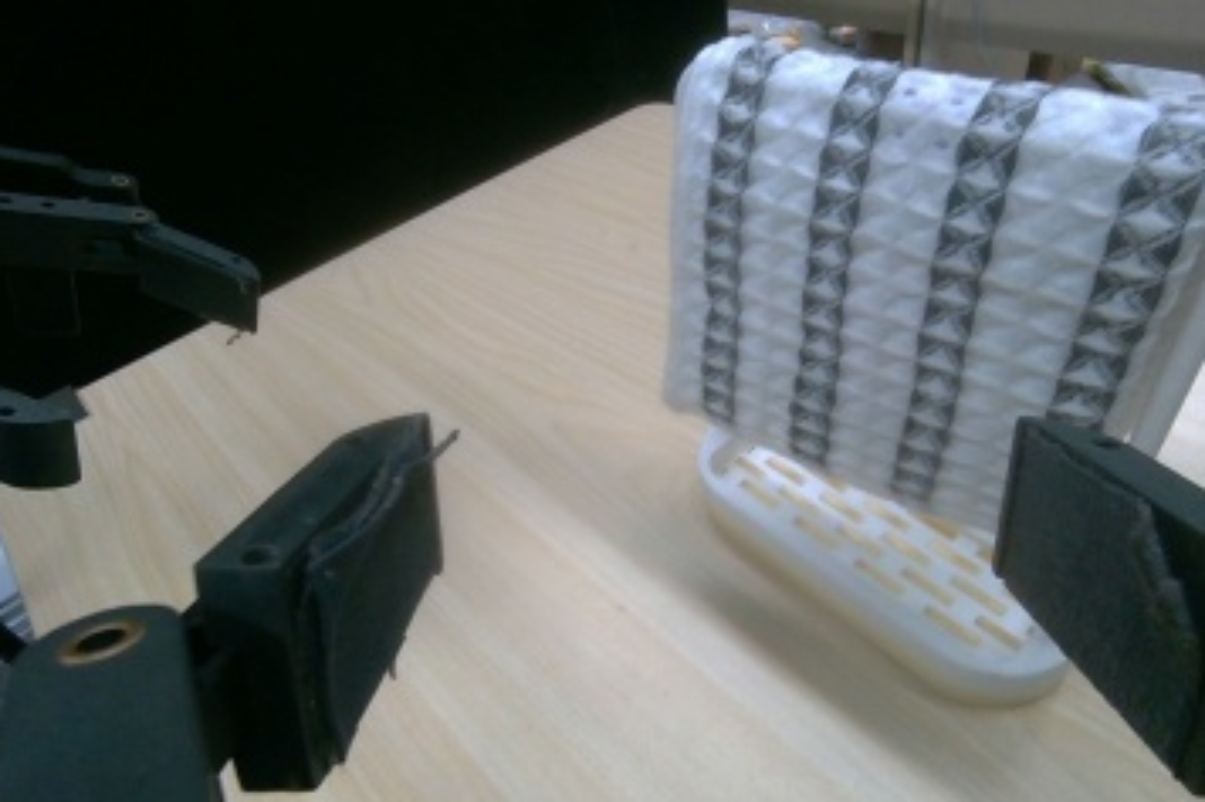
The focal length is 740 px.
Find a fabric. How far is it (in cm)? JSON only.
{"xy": [946, 225], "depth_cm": 17.7}
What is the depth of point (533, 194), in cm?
59.2
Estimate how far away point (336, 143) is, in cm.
113.3
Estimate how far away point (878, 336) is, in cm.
20.7
